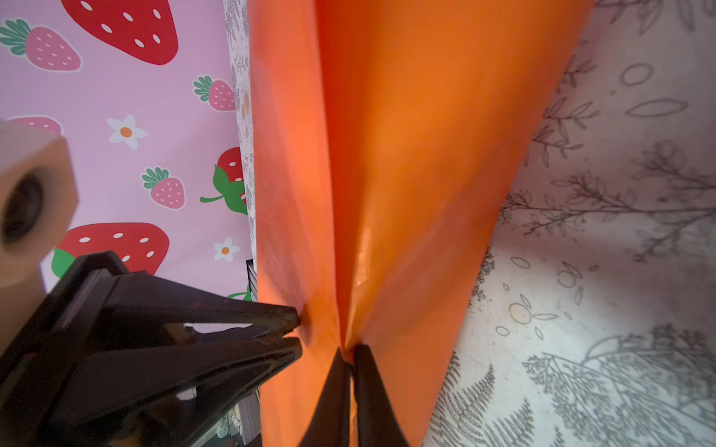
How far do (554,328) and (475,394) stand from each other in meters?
0.06

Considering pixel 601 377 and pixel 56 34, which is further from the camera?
pixel 56 34

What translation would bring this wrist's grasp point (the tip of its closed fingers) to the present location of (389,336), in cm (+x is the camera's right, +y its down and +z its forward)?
(1.5, -0.3, 1.4)

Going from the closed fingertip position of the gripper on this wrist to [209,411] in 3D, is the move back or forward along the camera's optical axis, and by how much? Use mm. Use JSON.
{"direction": "forward", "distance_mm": 24}

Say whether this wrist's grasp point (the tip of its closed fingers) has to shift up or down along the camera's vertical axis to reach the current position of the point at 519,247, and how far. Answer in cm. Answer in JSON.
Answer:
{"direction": "up", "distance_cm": 3.9}

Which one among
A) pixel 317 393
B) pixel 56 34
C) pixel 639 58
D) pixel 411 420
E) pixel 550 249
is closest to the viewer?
pixel 639 58

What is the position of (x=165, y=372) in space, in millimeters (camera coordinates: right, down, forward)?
(-68, 52, 90)

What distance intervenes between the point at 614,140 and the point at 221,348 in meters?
0.16

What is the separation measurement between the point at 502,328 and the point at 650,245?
2.55 inches

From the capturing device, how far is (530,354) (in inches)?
4.52

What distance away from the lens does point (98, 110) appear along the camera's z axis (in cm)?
49.1

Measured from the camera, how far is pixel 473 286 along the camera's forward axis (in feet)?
0.43

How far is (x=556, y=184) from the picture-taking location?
98 mm

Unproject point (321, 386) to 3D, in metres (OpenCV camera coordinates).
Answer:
(-0.016, 0.076, 0.123)

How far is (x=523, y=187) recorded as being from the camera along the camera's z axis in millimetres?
107

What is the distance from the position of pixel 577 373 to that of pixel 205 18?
31.04 inches

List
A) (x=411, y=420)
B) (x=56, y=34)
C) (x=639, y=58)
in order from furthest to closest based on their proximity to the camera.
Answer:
(x=56, y=34)
(x=411, y=420)
(x=639, y=58)

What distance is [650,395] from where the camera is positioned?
8.4cm

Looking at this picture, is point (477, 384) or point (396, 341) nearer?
point (396, 341)

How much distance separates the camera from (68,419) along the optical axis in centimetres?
7.4

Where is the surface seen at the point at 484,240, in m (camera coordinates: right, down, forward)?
(0.062, 0.009, 0.120)

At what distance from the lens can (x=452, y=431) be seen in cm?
16.0

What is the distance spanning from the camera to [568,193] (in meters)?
0.10

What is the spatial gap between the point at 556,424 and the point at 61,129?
2.524ft

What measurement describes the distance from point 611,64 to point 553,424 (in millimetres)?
135

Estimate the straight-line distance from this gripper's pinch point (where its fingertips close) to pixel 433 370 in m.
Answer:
0.07
